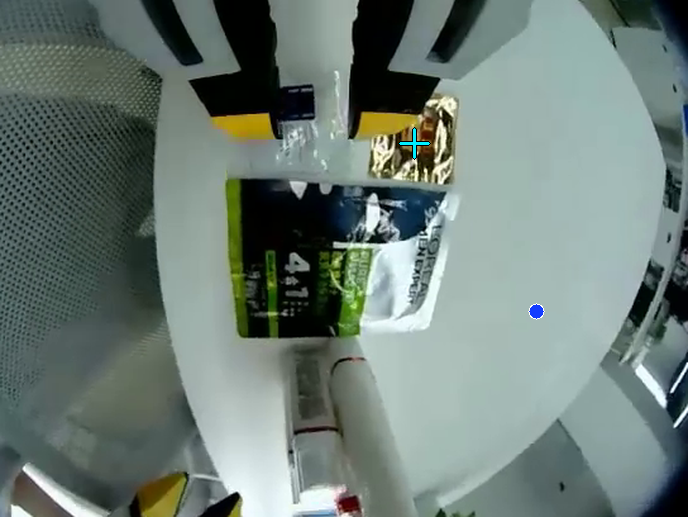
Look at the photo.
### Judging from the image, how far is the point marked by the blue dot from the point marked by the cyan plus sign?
The Euclidean distance from the point marked by the blue dot to the point marked by the cyan plus sign measures 26.3 centimeters.

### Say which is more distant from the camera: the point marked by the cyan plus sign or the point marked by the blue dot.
Comparing the point marked by the cyan plus sign with the point marked by the blue dot, the object at greater depth is the point marked by the blue dot.

